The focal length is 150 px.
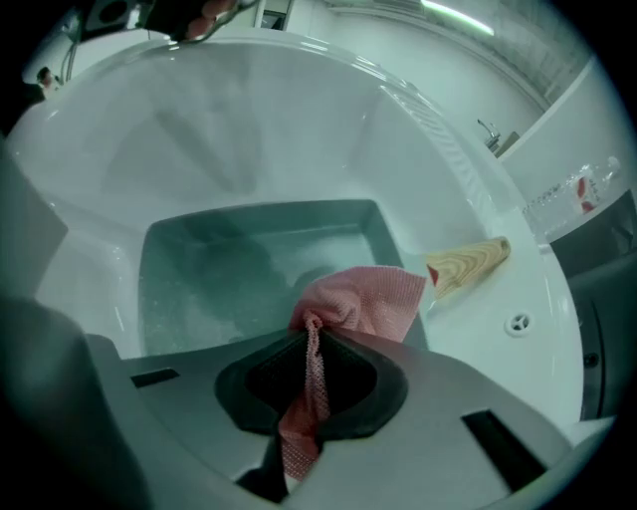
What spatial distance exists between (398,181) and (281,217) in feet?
0.52

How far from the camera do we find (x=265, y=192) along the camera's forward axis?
0.16 m

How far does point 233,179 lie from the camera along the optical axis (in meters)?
0.14

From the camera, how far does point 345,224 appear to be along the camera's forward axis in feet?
0.49

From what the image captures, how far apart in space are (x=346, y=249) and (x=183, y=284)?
154 millimetres

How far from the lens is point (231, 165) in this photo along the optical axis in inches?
4.90

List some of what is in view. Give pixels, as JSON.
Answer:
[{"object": "pink mesh scrubber", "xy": [363, 300]}]

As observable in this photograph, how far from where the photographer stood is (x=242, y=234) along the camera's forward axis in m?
0.13

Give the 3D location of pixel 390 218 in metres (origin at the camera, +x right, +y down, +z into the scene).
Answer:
(0.100, -0.047, 0.188)

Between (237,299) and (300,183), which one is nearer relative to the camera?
(237,299)

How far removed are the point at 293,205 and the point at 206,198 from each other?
9.9 centimetres

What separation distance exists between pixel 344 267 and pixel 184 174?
0.570 feet

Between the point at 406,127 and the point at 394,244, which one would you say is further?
the point at 406,127

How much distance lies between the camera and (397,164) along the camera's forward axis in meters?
0.16

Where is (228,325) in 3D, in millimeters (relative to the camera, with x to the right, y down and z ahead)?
(-71, 58, 104)

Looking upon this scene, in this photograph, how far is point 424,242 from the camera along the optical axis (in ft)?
0.56

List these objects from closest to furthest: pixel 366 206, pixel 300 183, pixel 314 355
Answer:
pixel 314 355 < pixel 366 206 < pixel 300 183

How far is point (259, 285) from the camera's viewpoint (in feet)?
0.39
